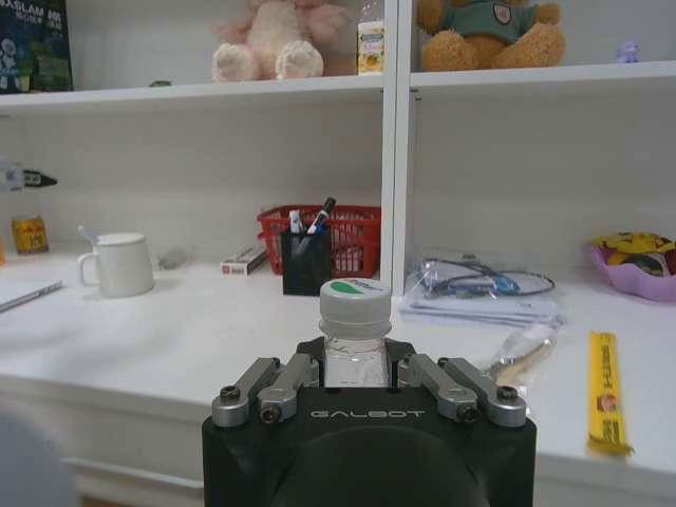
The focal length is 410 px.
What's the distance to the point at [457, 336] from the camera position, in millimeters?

about 548 millimeters

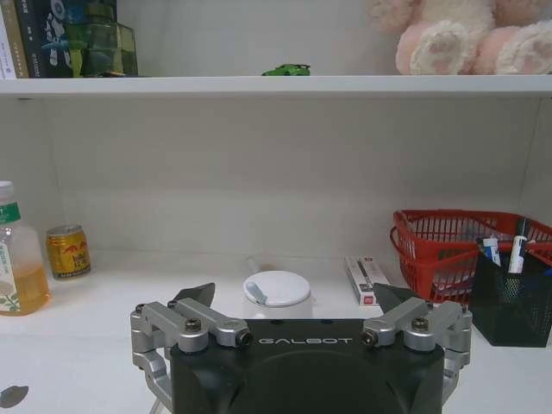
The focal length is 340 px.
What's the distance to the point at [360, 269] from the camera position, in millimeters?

about 631 millimeters

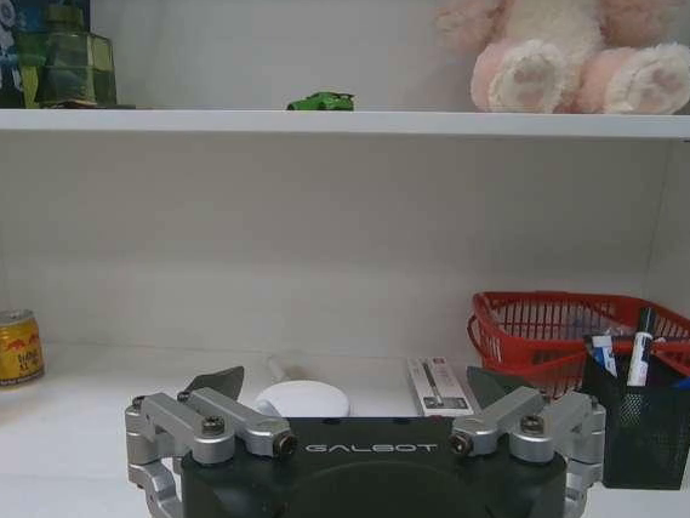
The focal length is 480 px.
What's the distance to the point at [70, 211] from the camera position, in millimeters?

about 701 millimeters

